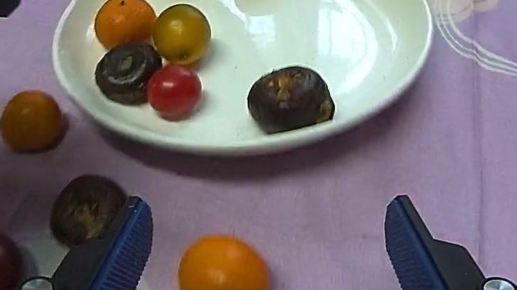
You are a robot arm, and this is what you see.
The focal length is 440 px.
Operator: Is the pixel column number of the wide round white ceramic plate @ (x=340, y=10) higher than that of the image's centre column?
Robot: yes
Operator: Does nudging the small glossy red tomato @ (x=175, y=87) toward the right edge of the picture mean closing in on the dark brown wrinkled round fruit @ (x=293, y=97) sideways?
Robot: yes
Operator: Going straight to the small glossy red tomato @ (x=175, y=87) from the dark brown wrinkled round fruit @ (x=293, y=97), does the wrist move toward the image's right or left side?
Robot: left
